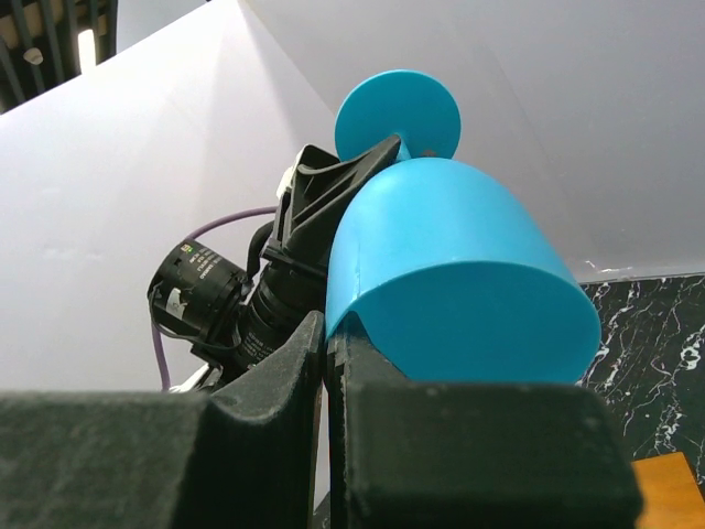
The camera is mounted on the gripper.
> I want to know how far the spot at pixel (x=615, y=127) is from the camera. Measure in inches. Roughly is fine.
About 27 inches
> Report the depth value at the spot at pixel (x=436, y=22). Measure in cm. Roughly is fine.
About 75 centimetres
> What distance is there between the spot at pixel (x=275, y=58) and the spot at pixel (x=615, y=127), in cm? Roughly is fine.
About 72 centimetres
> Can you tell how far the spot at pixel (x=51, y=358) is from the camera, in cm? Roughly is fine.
About 75 centimetres
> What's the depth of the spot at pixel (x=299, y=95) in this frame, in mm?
About 1018 millimetres
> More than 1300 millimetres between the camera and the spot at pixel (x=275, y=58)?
No
